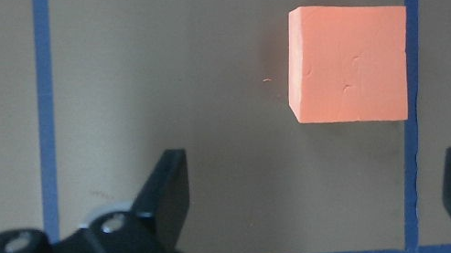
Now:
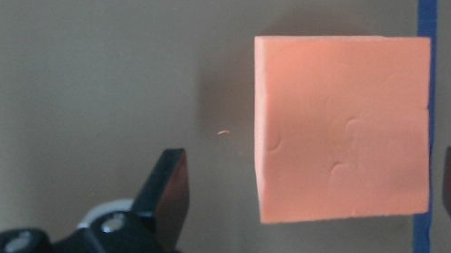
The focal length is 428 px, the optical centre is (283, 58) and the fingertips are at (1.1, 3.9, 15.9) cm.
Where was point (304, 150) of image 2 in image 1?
[326, 76]
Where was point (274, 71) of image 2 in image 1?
[307, 26]
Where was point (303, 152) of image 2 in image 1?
[325, 77]
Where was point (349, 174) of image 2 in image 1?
[355, 93]
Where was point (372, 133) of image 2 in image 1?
[369, 66]
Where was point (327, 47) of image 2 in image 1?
[339, 12]
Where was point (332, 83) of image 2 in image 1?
[343, 34]
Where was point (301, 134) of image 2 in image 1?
[324, 66]
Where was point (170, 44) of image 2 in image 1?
[231, 18]
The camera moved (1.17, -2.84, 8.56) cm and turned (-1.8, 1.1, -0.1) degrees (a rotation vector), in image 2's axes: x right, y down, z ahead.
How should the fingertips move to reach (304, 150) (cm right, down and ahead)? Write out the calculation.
In image 1: (326, 76)
Lens distortion: small
Without the rotation = (326, 76) rotated by (1.8, -1.1, 0.1) degrees = (318, 63)
Parallax in y = 63 - 150 = -87 px
Pixels from centre = 63 - 58 = 5 px
Depth = (focal length * move down - pixels from centre * move ahead) / parallax = (428 * (-2.84) - 5 * 8.56) / (-87) = (-1215.52 - 42.8) / (-87) = -1258.32 / (-87) = 14.5 cm
Right of the camera = (x - centre x) * depth / focal length = (304 - 283) * 14.5 / 428 = 0.7 cm
Down from the camera = (y - centre y) * depth / focal length = (150 - 58) * 14.5 / 428 = 3.1 cm
From the fingertips = (right, down, depth) - fingertips = (0.7, 3.1, 14.5) - (1.1, 3.9, 15.9) = (-0.4, -0.8, -1.4) cm
If I closed now, would that point be between the fingertips? maybe
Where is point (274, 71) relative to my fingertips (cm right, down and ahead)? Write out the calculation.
In image 1: (307, 26)
Lens distortion: small
Without the rotation = (307, 26) rotated by (1.8, -1.1, 0.1) degrees = (299, 13)
Parallax in y = 13 - 71 = -58 px
Pixels from centre = 13 - 58 = -45 px
Depth = (focal length * move down - pixels from centre * move ahead) / parallax = (428 * (-2.84) - (-45) * 8.56) / (-58) = (-1215.52 - (-385.2)) / (-58) = -830.32 / (-58) = 14.3 cm
Right of the camera = (x - centre x) * depth / focal length = (274 - 283) * 14.3 / 428 = -0.3 cm
Down from the camera = (y - centre y) * depth / focal length = (71 - 58) * 14.3 / 428 = 0.4 cm
From the fingertips = (right, down, depth) - fingertips = (-0.3, 0.4, 14.3) - (1.1, 3.9, 15.9) = (-1.4, -3.5, -1.6) cm
If I closed now, would that point be between the fingertips? no
